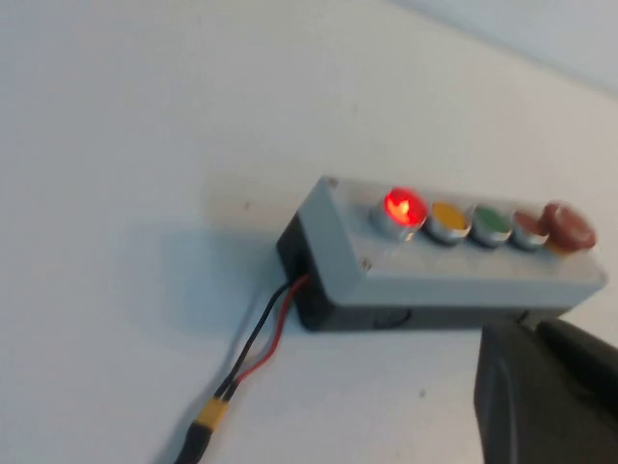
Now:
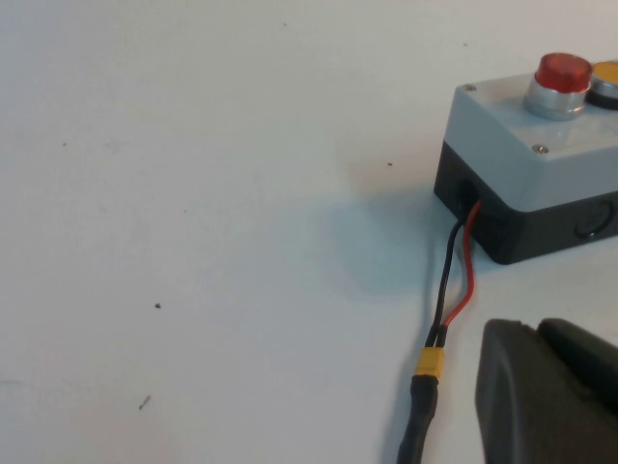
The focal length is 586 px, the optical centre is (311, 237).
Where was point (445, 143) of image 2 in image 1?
[297, 214]
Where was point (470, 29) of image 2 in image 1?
[365, 94]
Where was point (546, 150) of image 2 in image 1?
[369, 265]
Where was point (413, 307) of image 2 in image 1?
[218, 354]
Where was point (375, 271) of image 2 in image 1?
[198, 308]
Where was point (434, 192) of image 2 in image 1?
[275, 248]
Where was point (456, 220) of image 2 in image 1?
[285, 281]
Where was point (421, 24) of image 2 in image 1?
[326, 71]
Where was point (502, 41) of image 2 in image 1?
[386, 117]
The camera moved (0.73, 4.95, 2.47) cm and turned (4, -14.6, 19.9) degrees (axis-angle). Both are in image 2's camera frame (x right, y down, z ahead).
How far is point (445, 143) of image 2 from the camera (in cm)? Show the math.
Match in image 1: (297, 214)
Lens distortion: small
Without the rotation = (297, 214) rotated by (-4, 14.6, -19.9) degrees = (446, 234)
Disparity in y = 234 - 143 = 91 px
Pixels from centre = 234 - 237 = -3 px
Depth = (focal length · move down - pixels from centre · move ahead) / disparity = (586 · 4.95 - (-3) · 2.47) / 91 = (2900.7 - (-7.41)) / 91 = 2908.11 / 91 = 32.0 cm
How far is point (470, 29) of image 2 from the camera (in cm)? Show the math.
Match in image 1: (365, 94)
Lens distortion: small
Without the rotation = (365, 94) rotated by (-4, 14.6, -19.9) degrees = (469, 94)
Disparity in y = 94 - 29 = 65 px
Pixels from centre = 94 - 237 = -143 px
Depth = (focal length · move down - pixels from centre · move ahead) / disparity = (586 · 4.95 - (-143) · 2.47) / 65 = (2900.7 - (-353.21)) / 65 = 3253.91 / 65 = 50.1 cm
